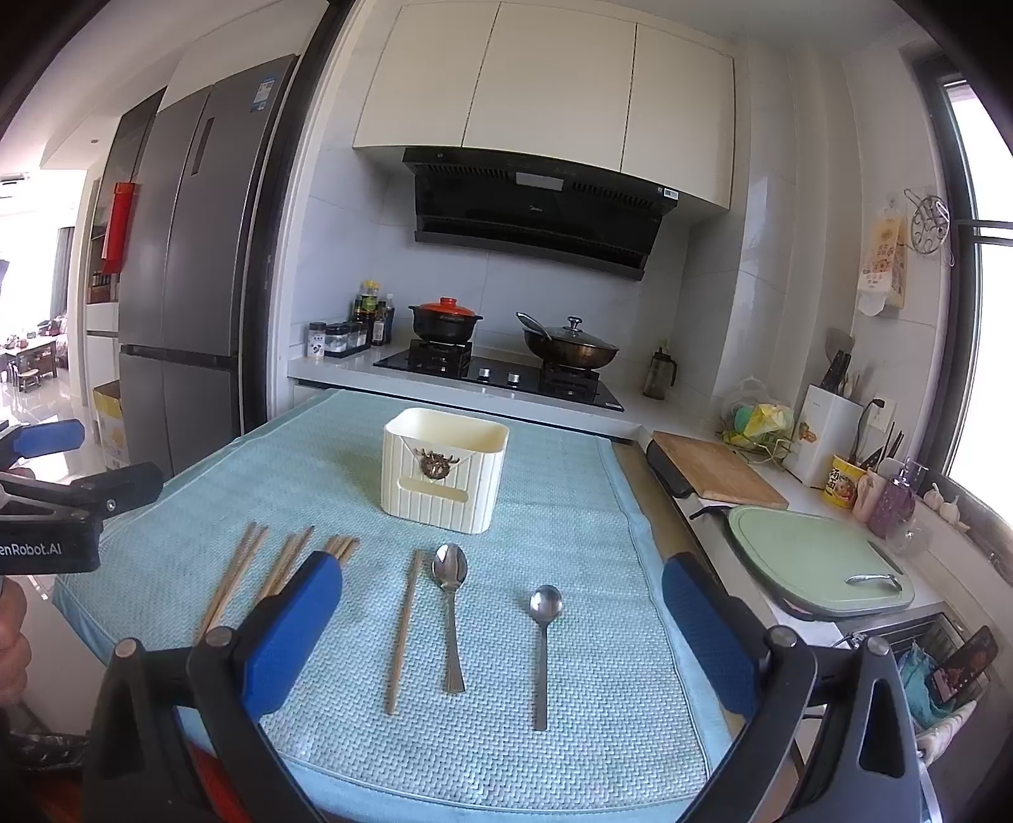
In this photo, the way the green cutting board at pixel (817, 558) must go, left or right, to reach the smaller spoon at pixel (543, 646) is left.
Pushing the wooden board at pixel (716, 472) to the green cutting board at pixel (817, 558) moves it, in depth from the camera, closer
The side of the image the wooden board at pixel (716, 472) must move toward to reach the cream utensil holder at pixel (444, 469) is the left.
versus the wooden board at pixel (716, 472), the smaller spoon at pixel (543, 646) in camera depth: closer
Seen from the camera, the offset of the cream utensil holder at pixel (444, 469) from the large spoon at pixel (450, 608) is 0.018 m to the left, 0.141 m up and 0.107 m forward.
